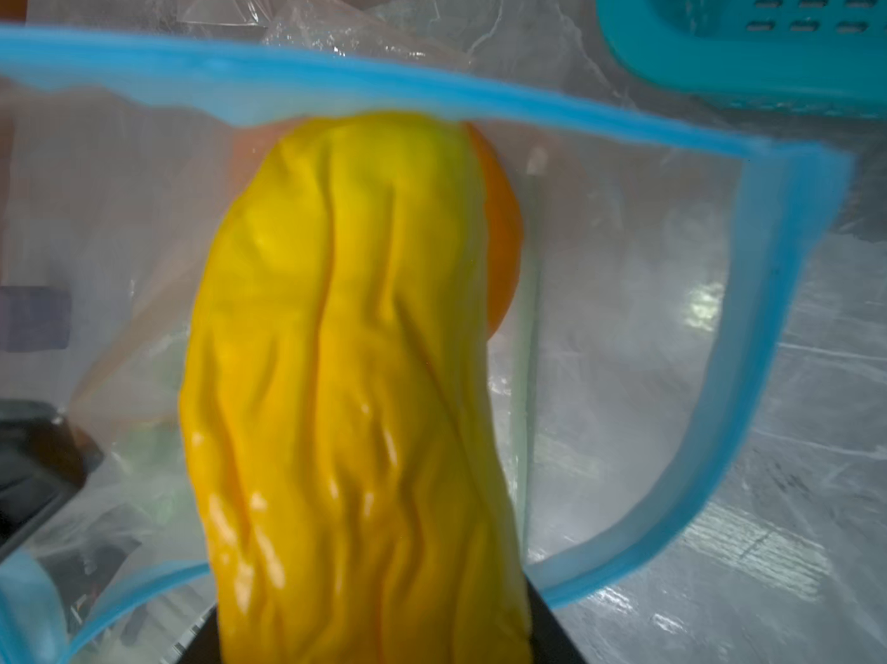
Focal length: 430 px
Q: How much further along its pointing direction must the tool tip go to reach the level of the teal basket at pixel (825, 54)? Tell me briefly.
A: Roughly 6.4cm.
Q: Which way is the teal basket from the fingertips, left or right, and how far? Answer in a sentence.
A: I'd say 11.1cm to the right.
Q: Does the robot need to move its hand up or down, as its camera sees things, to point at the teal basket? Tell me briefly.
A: Up, in the image.
